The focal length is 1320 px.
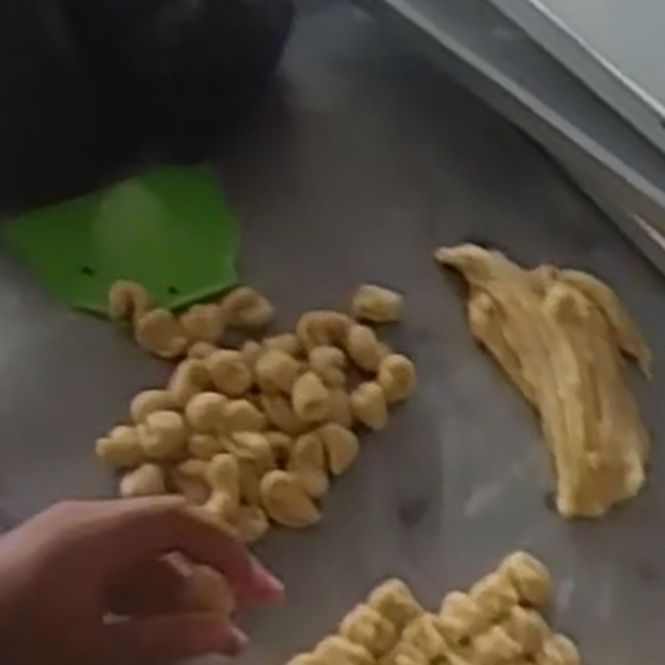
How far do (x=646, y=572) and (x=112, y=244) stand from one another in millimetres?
330

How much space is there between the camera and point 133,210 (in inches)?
29.39

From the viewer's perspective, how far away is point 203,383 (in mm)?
659

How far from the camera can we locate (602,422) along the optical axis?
2.141 feet

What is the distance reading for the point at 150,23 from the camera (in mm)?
727

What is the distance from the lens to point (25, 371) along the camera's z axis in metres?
0.678

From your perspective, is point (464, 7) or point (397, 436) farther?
point (464, 7)

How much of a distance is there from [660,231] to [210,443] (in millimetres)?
277

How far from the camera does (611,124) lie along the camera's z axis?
75.6 centimetres

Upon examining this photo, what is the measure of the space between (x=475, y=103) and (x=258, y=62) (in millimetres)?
136

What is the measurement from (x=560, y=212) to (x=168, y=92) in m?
0.235

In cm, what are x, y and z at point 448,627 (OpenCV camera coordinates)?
(5.2, 13.0, 59.9)

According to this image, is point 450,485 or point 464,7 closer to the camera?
point 450,485

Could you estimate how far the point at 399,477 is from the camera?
0.662 metres

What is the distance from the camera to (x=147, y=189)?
0.754m

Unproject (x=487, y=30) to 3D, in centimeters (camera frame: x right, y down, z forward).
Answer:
(9.7, -18.9, 81.6)

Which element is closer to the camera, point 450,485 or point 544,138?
point 450,485

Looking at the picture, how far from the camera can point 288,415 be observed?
2.143ft

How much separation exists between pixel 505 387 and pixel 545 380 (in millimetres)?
30

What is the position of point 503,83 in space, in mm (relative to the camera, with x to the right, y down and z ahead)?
(101, -147, 773)

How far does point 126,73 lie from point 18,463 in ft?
0.758
